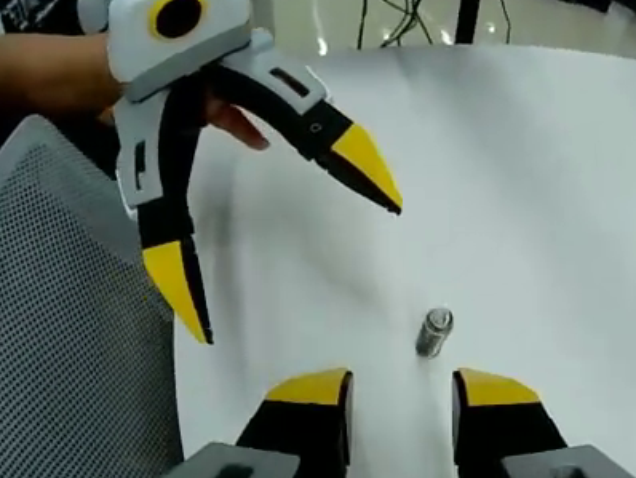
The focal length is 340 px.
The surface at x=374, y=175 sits 6.5 inches from the camera.
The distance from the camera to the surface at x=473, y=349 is 7.8 inches.
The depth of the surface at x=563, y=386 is 6.6 inches.
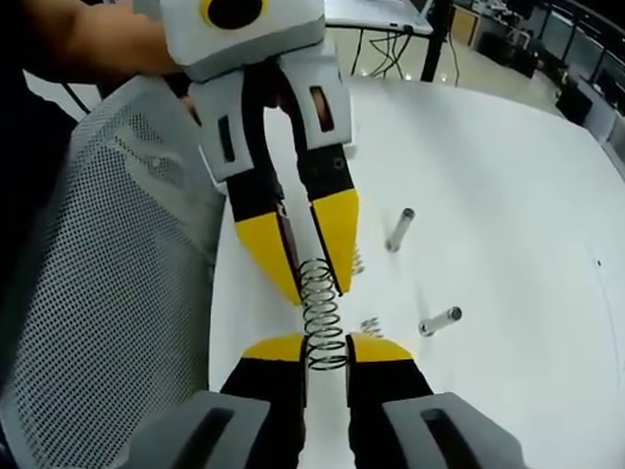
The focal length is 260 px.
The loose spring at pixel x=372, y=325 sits 8.6 inches from the camera.
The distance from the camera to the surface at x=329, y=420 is 6.8 inches.
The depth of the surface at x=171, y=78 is 8.5 inches.
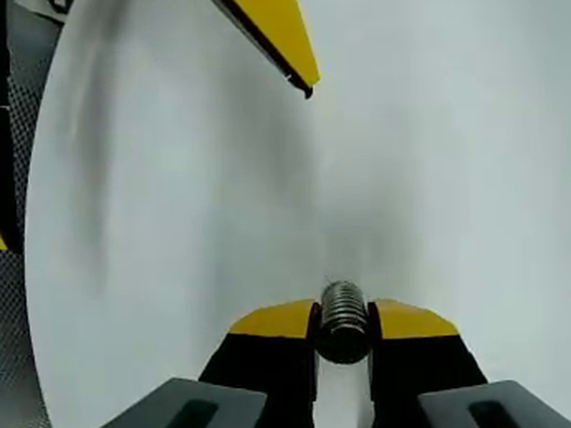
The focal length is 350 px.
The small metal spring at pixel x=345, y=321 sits 3.9 inches from the camera.
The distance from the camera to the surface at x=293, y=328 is 3.7 inches.
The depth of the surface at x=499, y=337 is 5.1 inches.
